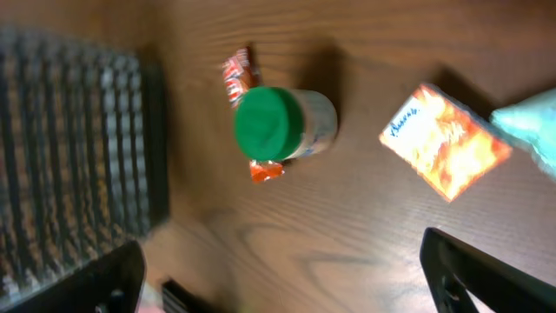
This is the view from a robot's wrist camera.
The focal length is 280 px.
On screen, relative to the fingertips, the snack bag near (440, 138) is higher.
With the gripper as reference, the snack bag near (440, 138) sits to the right.
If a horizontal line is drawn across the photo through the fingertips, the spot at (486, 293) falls below it.
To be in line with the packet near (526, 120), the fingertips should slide 15 centimetres to the right.
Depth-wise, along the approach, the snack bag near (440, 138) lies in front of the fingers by 11 centimetres.
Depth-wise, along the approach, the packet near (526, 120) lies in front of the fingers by 9 centimetres.
